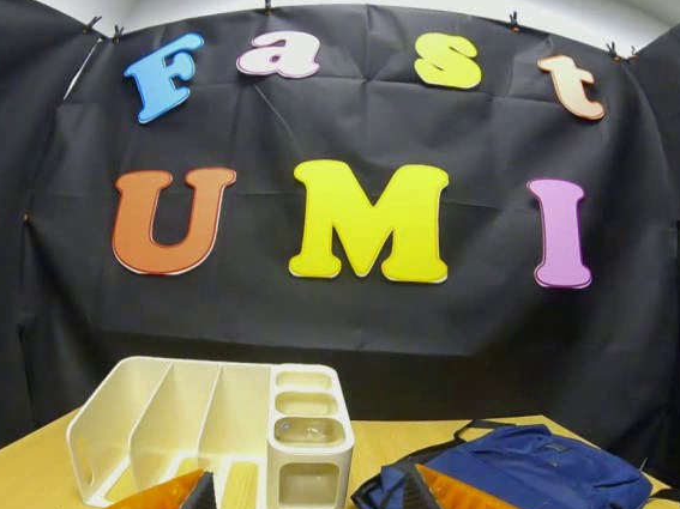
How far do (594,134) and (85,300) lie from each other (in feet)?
4.408

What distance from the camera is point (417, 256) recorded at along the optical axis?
795 millimetres

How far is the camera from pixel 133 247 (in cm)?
78.5

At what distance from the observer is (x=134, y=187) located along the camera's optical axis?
81.7 centimetres

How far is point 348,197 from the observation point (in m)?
0.817

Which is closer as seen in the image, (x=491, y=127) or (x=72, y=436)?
(x=72, y=436)

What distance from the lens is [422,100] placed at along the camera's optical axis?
2.796 feet

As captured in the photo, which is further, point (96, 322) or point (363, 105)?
point (363, 105)

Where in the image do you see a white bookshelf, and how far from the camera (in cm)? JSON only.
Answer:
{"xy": [169, 422], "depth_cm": 47.3}

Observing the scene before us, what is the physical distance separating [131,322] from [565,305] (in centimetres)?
99.1

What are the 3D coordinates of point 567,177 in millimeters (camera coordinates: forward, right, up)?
(783, 543, 233)

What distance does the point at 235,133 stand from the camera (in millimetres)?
861

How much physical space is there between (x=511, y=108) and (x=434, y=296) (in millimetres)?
578

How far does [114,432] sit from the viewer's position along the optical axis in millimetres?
421

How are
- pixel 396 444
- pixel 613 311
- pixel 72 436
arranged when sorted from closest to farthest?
pixel 72 436
pixel 396 444
pixel 613 311

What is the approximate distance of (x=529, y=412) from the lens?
76.3 centimetres

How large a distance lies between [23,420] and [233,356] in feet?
2.089

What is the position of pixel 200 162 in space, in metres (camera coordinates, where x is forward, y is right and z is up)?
(0.844, -0.322, 0.261)

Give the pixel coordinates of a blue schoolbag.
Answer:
(541, 476)
